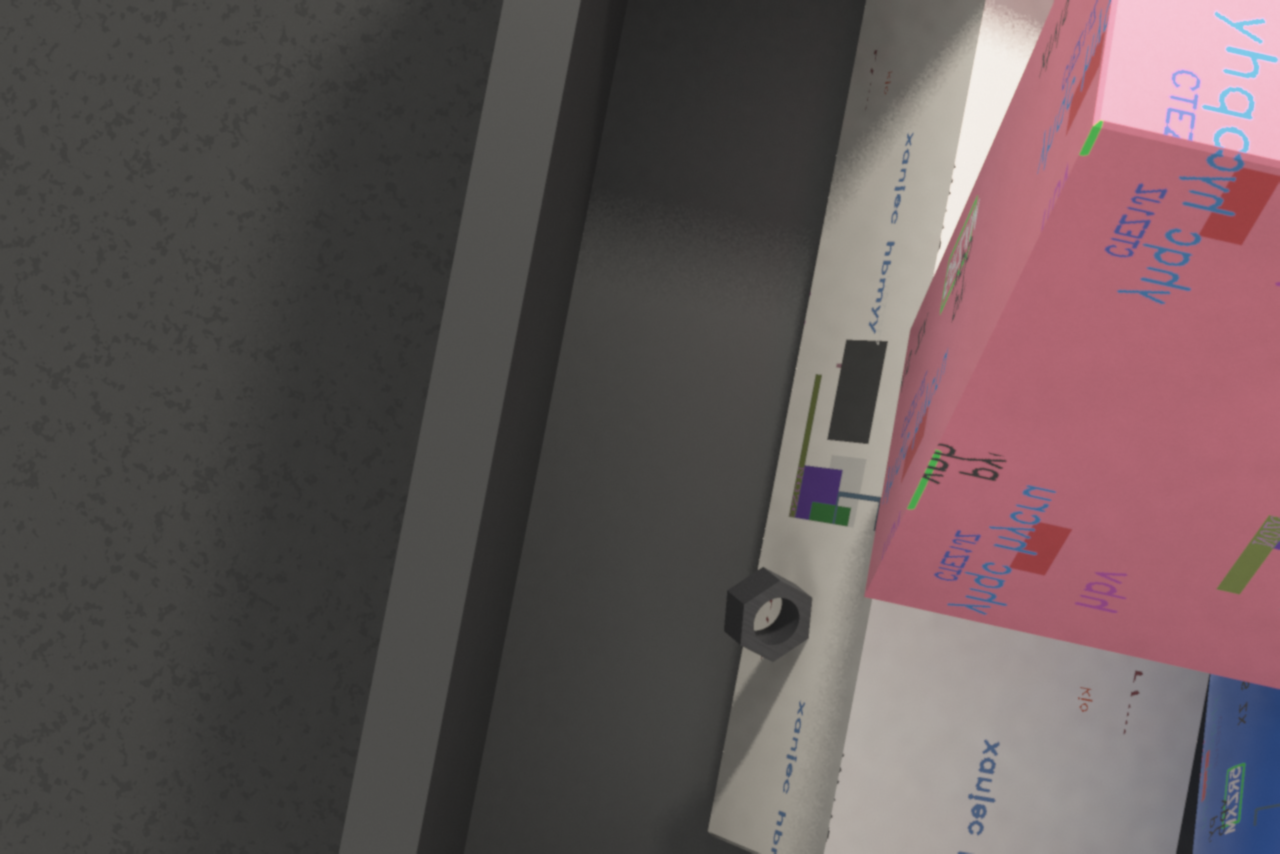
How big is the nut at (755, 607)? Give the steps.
Physical span ≈ 2.0 cm
Edges: (727, 592), (808, 636)
Apparent span = √((808 - 727)² + (636 - 592)²) = 92 px
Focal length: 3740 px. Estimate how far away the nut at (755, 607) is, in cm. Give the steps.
Distance from the camera = focal length · physical span / apparent span = 3740 · 2.0 / 92 = 81.3 cm
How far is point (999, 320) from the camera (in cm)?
59.4
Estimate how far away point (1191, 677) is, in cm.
78.2
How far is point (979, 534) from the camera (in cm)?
66.8
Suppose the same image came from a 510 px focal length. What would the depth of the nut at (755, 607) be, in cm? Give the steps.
Distance from the camera = focal length · physical span / apparent span = 510 · 2.0 / 92 = 11.1 cm
